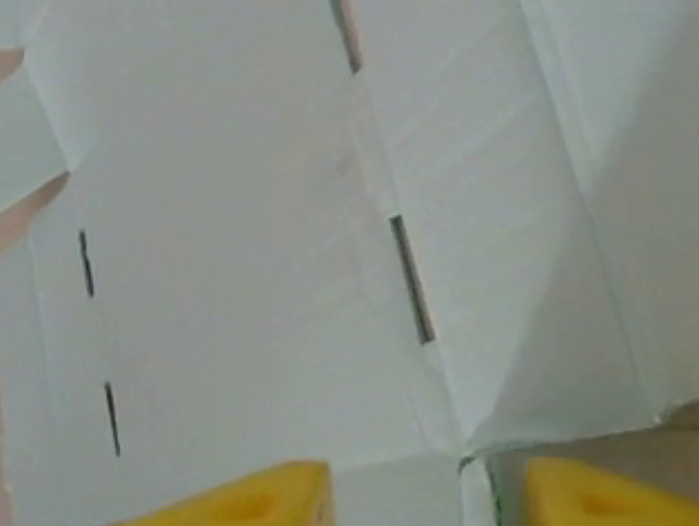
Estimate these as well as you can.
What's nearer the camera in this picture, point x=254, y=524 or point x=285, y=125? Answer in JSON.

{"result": "point x=254, y=524"}

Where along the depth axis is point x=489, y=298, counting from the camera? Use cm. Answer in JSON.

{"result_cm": 12.3}

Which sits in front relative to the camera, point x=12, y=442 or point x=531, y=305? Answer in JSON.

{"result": "point x=531, y=305"}

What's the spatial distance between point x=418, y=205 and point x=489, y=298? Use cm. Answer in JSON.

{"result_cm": 2.0}

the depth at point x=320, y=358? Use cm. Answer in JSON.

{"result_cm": 16.2}

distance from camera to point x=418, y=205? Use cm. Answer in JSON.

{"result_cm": 13.4}

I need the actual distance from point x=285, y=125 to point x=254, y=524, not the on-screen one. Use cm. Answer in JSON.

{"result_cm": 9.8}

